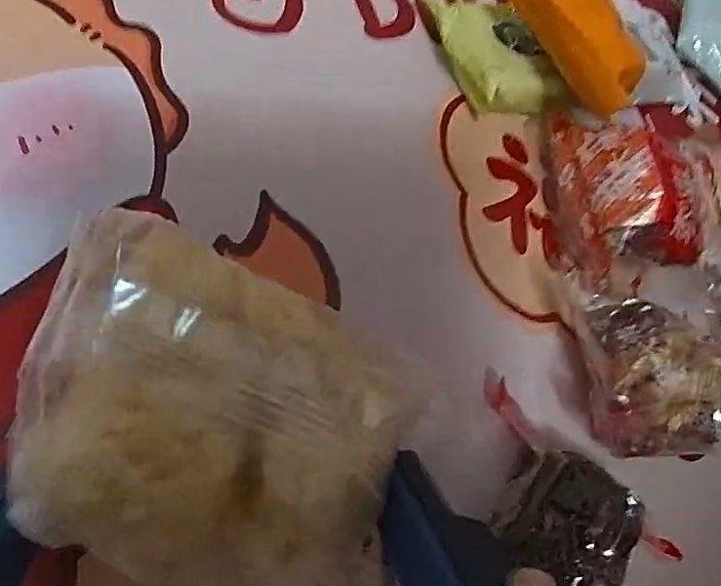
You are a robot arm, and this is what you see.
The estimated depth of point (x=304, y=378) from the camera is 106 mm.
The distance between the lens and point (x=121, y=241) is 100 mm.
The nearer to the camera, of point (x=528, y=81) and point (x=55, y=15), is point (x=55, y=15).
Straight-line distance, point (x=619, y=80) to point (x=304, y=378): 129 mm.
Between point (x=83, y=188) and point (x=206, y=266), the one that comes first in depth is point (x=206, y=266).
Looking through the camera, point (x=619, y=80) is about 159 mm away.
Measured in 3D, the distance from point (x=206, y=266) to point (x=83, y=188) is 55 mm.
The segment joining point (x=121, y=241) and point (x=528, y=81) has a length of 137 mm.
